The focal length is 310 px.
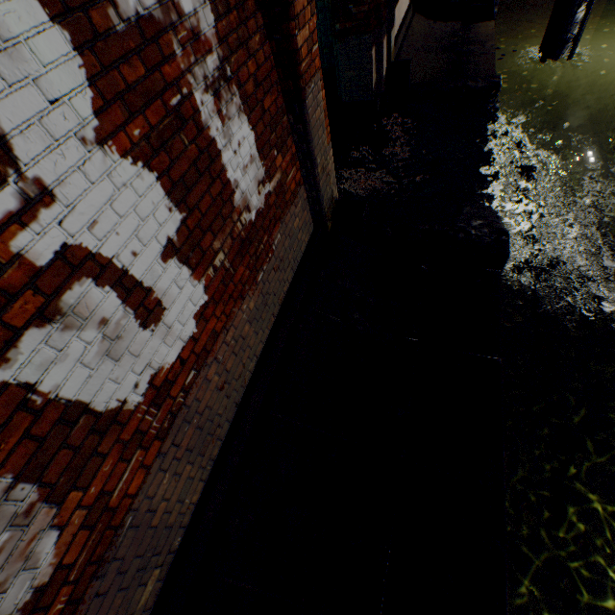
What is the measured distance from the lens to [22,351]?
1.17 metres

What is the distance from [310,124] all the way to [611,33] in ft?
56.8

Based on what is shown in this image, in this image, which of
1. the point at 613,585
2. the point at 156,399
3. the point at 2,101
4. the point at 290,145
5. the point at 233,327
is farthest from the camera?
the point at 613,585

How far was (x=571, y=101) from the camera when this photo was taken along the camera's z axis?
534 inches

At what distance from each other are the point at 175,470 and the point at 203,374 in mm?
656

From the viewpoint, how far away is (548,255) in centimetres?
980

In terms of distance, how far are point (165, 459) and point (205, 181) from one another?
1817 mm

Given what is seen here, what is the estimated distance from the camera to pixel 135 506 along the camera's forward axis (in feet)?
5.95

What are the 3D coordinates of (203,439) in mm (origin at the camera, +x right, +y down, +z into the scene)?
(-797, 1010, 2352)

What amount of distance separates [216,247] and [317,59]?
209 cm

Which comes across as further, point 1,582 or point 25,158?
point 1,582

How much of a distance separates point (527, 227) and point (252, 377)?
11.7 meters

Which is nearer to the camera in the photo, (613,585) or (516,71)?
(613,585)

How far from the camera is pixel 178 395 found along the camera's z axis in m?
2.02

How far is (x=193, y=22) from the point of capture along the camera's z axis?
1.71 meters

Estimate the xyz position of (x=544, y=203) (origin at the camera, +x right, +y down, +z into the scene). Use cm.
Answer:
(852, -375, 1106)

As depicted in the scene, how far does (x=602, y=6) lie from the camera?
42.4 feet

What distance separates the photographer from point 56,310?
4.13 ft

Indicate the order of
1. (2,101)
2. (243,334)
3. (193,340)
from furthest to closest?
(243,334)
(193,340)
(2,101)

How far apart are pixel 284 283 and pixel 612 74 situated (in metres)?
16.4

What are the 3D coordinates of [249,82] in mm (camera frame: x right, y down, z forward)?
(-428, -1657, 2262)

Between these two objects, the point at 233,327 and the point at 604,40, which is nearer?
the point at 233,327

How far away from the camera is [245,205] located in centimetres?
244
